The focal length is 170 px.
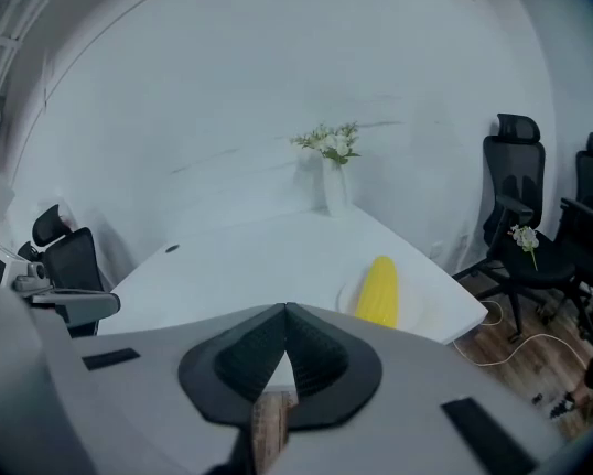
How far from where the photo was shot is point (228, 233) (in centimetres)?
66.4

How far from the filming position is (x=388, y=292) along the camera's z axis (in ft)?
0.711

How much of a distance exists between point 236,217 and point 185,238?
0.289 m

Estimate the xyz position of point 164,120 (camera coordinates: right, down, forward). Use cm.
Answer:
(-57.9, -51.0, 50.6)

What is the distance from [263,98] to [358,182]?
52.2 cm

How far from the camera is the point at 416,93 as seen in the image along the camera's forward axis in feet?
1.708

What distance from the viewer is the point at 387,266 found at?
26.7 centimetres

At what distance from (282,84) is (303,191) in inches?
17.63

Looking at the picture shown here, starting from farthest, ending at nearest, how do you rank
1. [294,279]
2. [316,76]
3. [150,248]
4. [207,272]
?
[150,248] → [316,76] → [207,272] → [294,279]

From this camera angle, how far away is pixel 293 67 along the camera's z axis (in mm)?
472

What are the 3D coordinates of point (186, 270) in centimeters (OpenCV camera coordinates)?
(-33.8, 10.9, 45.6)

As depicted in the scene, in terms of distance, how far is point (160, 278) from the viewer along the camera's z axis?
439 mm

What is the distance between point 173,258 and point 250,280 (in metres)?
0.411

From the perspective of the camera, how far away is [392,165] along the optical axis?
25.87 inches

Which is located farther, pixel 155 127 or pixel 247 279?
pixel 155 127

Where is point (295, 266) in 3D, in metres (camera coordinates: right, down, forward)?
(-0.001, 0.067, 0.390)

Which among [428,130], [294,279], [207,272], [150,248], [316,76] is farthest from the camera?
[150,248]

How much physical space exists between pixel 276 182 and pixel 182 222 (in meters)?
0.494

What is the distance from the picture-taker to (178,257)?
0.552 meters

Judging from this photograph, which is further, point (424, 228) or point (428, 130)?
point (424, 228)

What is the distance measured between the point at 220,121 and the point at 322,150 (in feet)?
1.424

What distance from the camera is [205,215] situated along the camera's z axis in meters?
0.693
